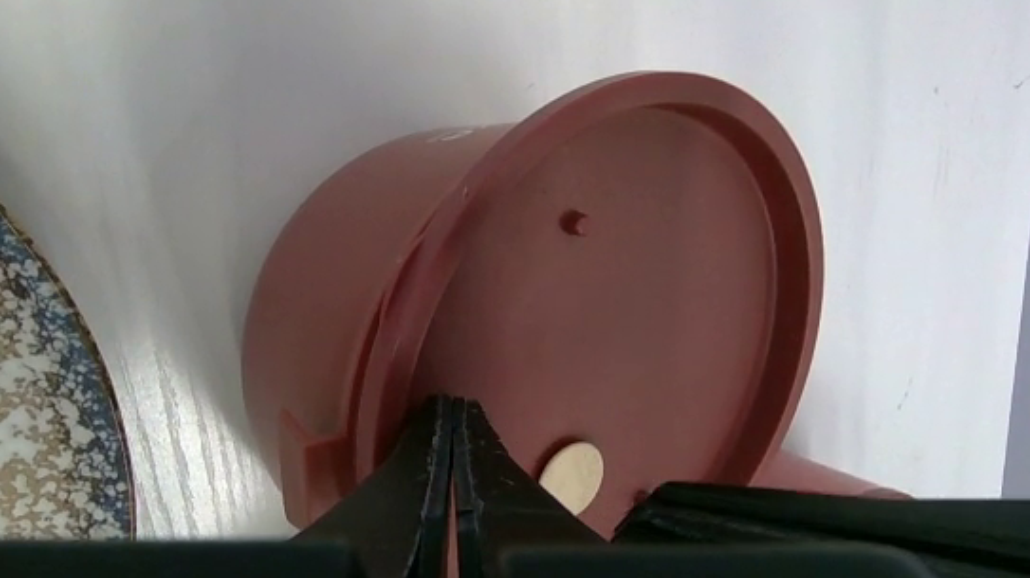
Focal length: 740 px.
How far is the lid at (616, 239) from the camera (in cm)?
16.6
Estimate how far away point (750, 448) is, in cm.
21.9
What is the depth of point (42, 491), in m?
0.191
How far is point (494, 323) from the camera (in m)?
0.153
